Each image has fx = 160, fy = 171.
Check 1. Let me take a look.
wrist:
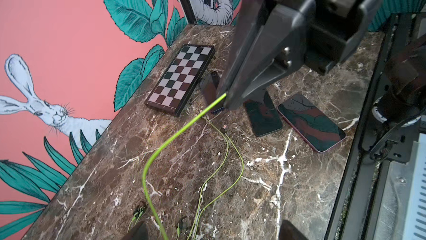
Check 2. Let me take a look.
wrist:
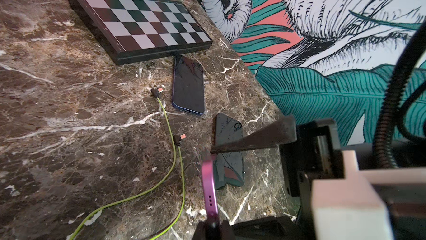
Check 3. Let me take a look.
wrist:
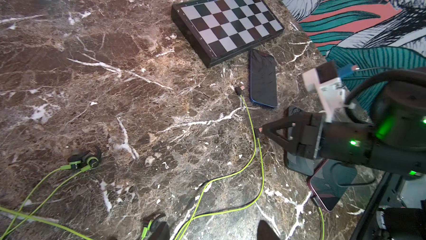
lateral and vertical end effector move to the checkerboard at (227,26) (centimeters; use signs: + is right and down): 3.6, -13.6
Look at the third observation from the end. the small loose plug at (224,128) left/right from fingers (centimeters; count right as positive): 3.2
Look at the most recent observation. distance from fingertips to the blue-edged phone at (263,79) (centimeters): 36.3
